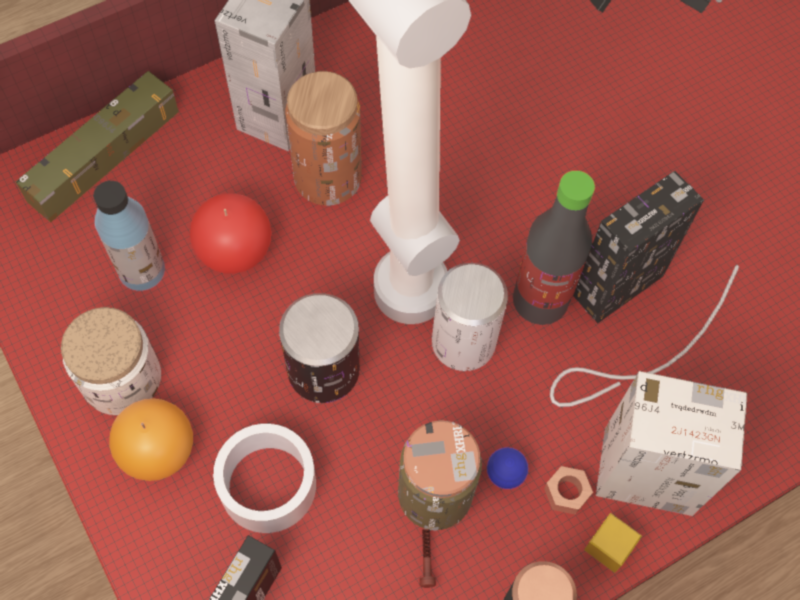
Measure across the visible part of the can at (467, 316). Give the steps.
Actual size ~ 6.2 cm
Endpoints: (435, 312), (501, 321)
Size in pixels = sqrt((501 - 435)**2 + (321 - 312)**2) = 67 px
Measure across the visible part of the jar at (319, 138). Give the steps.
Actual size ~ 7.2 cm
Endpoints: (289, 140), (360, 136)
Size in pixels = sqrt((360 - 289)**2 + (140 - 136)**2) = 71 px
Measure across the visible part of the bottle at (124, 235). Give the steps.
Actual size ~ 4.6 cm
Endpoints: (104, 244), (149, 226)
Size in pixels = sqrt((149 - 104)**2 + (244 - 226)**2) = 48 px
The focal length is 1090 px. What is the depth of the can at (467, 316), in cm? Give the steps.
Depth = focal length * actual size / size in pixels = 1090 * 6.2 / 67 = 100.9 cm
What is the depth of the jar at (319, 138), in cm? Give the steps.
Depth = focal length * actual size / size in pixels = 1090 * 7.2 / 71 = 110.5 cm
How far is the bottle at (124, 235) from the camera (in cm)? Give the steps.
Depth = focal length * actual size / size in pixels = 1090 * 4.6 / 48 = 104.5 cm
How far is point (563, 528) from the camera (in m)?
1.05
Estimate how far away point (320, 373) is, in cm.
102.5
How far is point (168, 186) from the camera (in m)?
1.21
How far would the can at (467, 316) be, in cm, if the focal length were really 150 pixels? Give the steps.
Depth = focal length * actual size / size in pixels = 150 * 6.2 / 67 = 13.9 cm
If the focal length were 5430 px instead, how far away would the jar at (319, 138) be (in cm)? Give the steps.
Depth = focal length * actual size / size in pixels = 5430 * 7.2 / 71 = 550.6 cm
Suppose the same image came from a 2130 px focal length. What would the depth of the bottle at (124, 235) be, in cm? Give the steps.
Depth = focal length * actual size / size in pixels = 2130 * 4.6 / 48 = 204.1 cm
